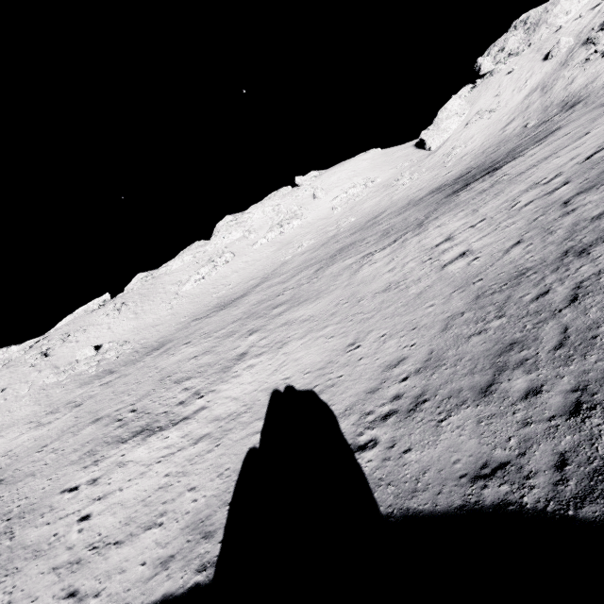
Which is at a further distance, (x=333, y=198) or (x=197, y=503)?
(x=333, y=198)

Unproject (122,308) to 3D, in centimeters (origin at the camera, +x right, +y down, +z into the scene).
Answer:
(-3204, 109, 5381)

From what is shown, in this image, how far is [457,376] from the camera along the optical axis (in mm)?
9820

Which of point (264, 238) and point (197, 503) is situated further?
point (264, 238)

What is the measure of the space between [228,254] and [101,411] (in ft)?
128

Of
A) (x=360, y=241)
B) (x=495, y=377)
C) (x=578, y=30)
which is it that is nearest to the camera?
(x=495, y=377)

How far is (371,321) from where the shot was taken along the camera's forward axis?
54.3 feet

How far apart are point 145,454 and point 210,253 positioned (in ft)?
183

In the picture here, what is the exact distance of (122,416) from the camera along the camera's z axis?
72.0 ft

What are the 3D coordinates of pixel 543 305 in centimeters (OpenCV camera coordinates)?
(783, 11, 980)

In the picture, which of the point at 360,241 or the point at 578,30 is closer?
the point at 360,241

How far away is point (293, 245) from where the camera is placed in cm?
5359

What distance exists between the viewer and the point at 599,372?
693 centimetres

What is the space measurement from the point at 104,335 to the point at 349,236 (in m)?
40.1

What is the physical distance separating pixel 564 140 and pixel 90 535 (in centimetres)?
3539

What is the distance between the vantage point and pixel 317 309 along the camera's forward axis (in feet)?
74.1

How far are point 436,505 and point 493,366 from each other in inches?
176

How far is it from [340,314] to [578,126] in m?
22.5

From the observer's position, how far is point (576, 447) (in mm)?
6035

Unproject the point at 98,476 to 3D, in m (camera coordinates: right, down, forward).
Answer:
(-11.13, 9.53, 16.53)

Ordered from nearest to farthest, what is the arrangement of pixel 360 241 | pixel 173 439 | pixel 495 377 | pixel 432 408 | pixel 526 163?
pixel 495 377
pixel 432 408
pixel 173 439
pixel 526 163
pixel 360 241

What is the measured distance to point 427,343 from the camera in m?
12.3

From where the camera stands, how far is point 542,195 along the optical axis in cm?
1570
